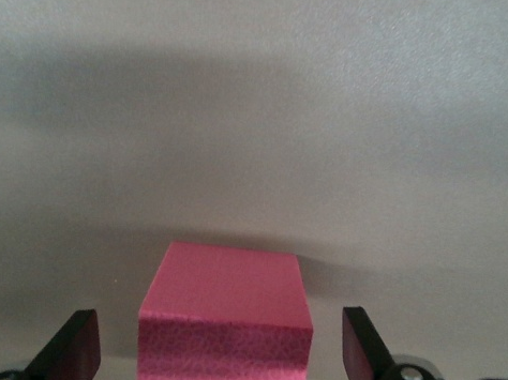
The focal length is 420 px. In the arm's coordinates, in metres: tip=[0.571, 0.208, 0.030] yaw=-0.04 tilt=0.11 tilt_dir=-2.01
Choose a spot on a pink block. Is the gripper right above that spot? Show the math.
Pink block: at (226, 328)
Going straight down, the gripper lands at: (221, 314)
Error right in the picture ≈ 0.004 m
Error up in the picture ≈ 0.010 m, ignoring height (the point only appears below the landing spot because of the viewpoint)
Picture right, in the arm's axes = (cos(yaw), sin(yaw)) = (cos(-0.04), sin(-0.04)) = (0.999, -0.040)
Picture up, in the arm's axes = (-sin(yaw), cos(yaw)) = (0.040, 0.999)
Move = error right * picture right + error up * picture up = 0.004 * (0.999, -0.040) + 0.010 * (0.040, 0.999) = (0.004, 0.010) m
New position = tip + move = (0.571, 0.208) + (0.004, 0.010) = (0.575, 0.218) m
Distance to move = sqrt(0.004^2 + 0.010^2) = 0.011 m
Lined up (within 0.02 m)? 0.011 < 0.02, so yes
